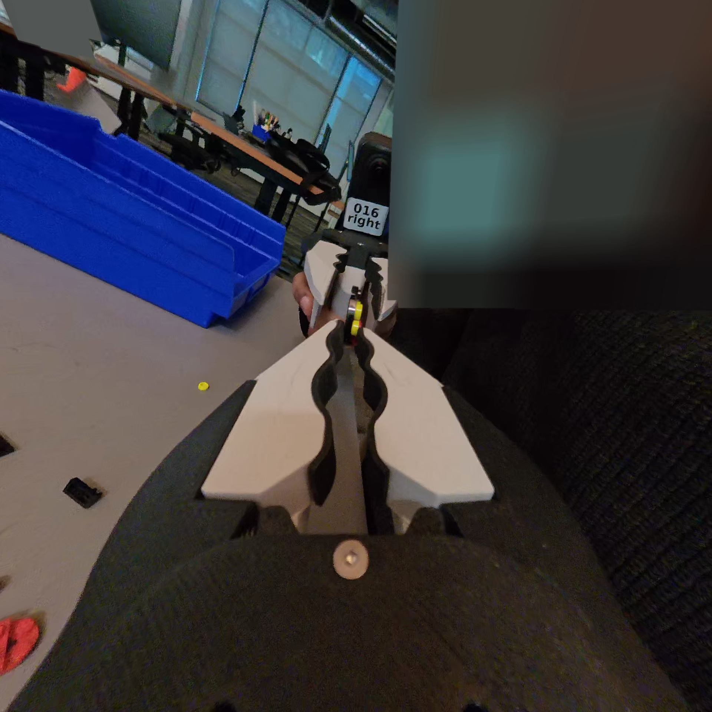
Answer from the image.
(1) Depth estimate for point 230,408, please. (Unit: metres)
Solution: Around 0.086 m.
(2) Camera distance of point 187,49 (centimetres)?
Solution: Roughly 490.5 cm from the viewpoint.
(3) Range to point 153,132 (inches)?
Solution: Roughly 147.2 in from the viewpoint.
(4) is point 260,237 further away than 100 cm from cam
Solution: No.
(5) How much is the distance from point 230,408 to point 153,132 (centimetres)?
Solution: About 524.1 cm, straight-line.
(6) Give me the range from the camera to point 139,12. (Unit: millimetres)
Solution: The camera is 3889 mm from point 139,12.
